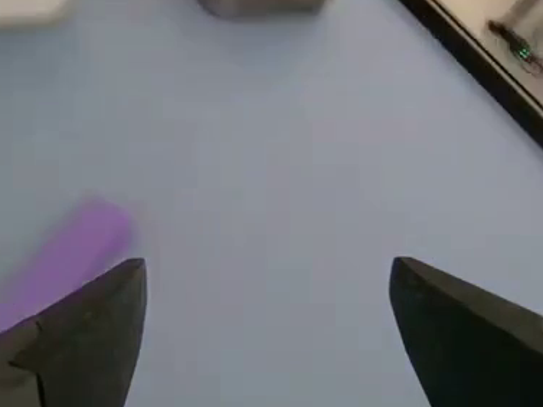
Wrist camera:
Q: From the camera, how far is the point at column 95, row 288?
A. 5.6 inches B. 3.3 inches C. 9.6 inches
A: B. 3.3 inches
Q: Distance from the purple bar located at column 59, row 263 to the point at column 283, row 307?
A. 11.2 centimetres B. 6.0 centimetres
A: A. 11.2 centimetres
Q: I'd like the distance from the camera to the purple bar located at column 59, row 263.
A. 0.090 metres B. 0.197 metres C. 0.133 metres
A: B. 0.197 metres
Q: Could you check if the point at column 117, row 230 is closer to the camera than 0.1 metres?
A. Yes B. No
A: B. No
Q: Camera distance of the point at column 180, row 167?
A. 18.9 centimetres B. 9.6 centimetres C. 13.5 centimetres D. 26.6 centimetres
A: D. 26.6 centimetres
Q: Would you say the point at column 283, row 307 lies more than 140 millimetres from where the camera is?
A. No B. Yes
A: B. Yes
